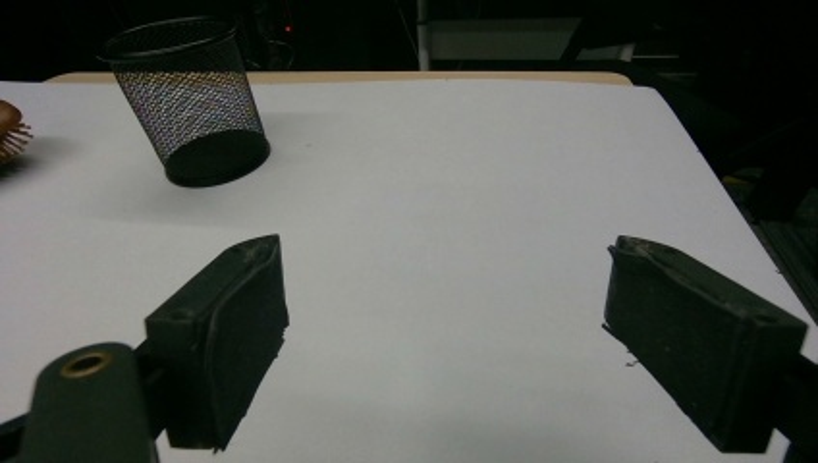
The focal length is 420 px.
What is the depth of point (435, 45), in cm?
164.9
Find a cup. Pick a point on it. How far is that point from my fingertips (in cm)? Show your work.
Where the fingertips would meet: pixel (441, 255), depth ≈ 11.2 cm
Cup: pixel (174, 62), depth ≈ 25.8 cm
Forward = object depth - fingertip depth = 25.8 - 11.2 = 14.6 cm
Right of the fingertips ≈ -15.4 cm
Down from the fingertips ≈ -11.1 cm
Straight-line distance = √(forward² + right² + down²) = √(14.6² + (-15.4)² + (-11.1)²) = 23.9 cm
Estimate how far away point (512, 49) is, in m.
1.56
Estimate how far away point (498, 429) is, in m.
0.16
